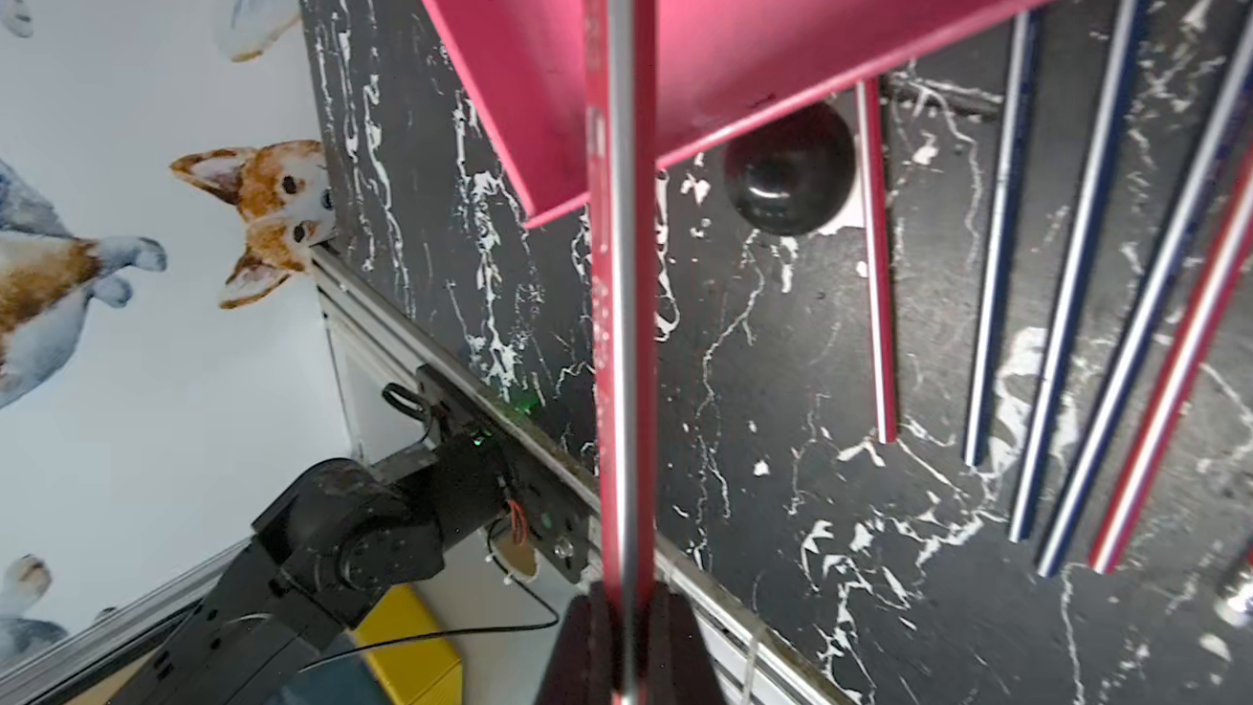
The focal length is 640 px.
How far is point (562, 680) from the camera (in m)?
0.070
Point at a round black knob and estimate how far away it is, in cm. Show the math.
Pixel: (791, 162)
Opposite edges: (731, 201), (854, 150)
Span in pixels = sqrt((854 - 731)^2 + (201 - 150)^2) = 133 px
Real span: about 2.9 cm
Distance = focal length * real span / span in pixels = 640 * 2.9 / 133 = 14.0 cm
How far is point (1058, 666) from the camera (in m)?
0.222
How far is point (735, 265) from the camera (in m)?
0.271
